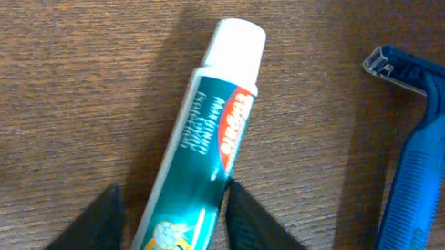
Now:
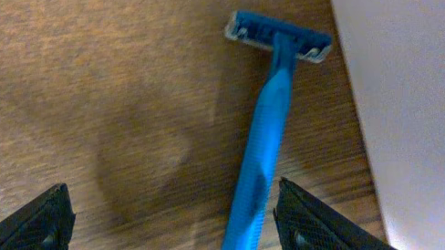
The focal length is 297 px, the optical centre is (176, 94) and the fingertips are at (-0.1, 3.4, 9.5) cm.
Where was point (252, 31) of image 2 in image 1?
[397, 69]
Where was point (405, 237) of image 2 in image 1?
out of view
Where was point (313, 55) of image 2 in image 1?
out of view
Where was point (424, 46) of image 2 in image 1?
out of view
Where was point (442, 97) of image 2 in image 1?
out of view
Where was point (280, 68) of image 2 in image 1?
[439, 116]
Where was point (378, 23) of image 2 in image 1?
out of view
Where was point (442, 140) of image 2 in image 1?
out of view
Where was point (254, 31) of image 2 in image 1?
[401, 69]
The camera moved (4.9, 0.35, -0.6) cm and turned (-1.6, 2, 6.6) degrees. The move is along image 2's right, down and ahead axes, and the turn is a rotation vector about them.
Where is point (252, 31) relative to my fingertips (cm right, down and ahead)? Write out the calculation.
Match in image 1: (397, 69)
Lens distortion: small
Corrected for the turn = (397, 69) rotated by (1.6, -2, -6.6) degrees = (377, 37)
Disparity in x = 377 − 252 = 125 px
Pixels from centre = 377 − 176 = 201 px
Depth = (focal length × move right − pixels from centre × move ahead) ÷ disparity = (297 × 4.9 − 201 × (-0.6)) ÷ 125 = (1455.3 − (-120.6)) ÷ 125 = 1575.9 ÷ 125 = 12.6 cm
Right of the camera = (x − centre x) × depth ÷ focal length = (252 − 176) × 12.6 ÷ 297 = 3.2 cm
Down from the camera = (y − centre y) × depth ÷ focal length = (31 − 94) × 12.6 ÷ 297 = -2.7 cm
Offset = (right, down, depth) − fingertips = (3.2, -2.7, 12.6) − (-0.1, 3.4, 9.5) = (3.3, -6.1, 3.1) cm
Between the fingers? no
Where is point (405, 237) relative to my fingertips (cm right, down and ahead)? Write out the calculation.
Match in image 1: out of view, so can't triangulate
Depth by eye ≈ 11.2 cm
Right of the camera ≈ 8.8 cm
Down from the camera ≈ 5.5 cm
Offset = (right, down, depth) − fingertips = (8.8, 5.5, 11.2) − (-0.1, 3.4, 9.5) = (8.9, 2.1, 1.7) cm
Between the fingers? no
